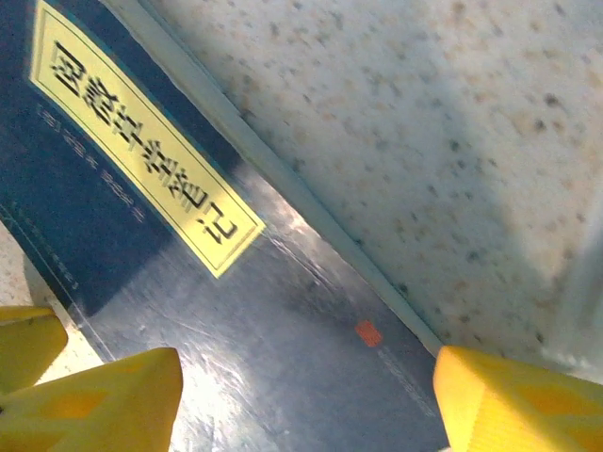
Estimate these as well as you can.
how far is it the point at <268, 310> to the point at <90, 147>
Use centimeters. 8.8 centimeters
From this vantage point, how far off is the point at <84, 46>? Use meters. 0.120 meters
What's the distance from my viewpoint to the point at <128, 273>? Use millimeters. 144 millimeters
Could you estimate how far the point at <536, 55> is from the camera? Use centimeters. 7.7 centimeters
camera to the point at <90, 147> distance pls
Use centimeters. 13.3 centimeters
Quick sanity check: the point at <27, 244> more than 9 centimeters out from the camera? Yes
